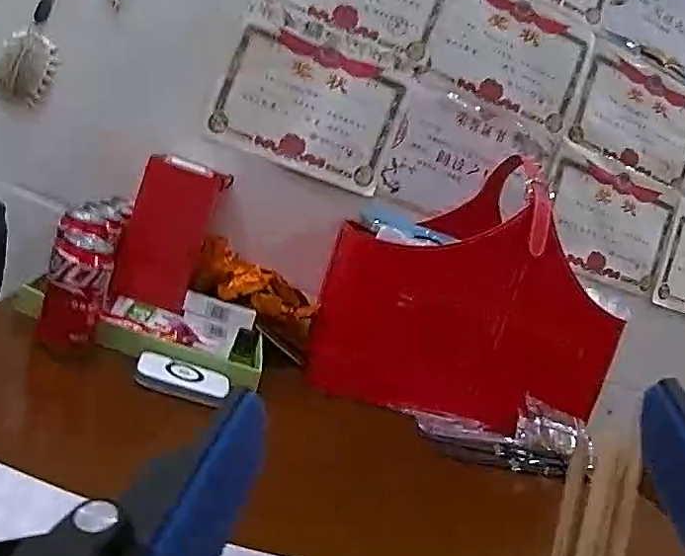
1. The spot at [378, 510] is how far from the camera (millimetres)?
505 mm.
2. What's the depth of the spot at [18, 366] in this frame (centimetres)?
51.4 cm.
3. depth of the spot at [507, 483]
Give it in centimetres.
63.6 cm.
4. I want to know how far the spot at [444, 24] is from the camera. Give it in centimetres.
88.0 cm.
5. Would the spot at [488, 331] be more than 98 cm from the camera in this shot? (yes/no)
No.
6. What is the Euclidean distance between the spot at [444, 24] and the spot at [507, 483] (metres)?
0.675 m.
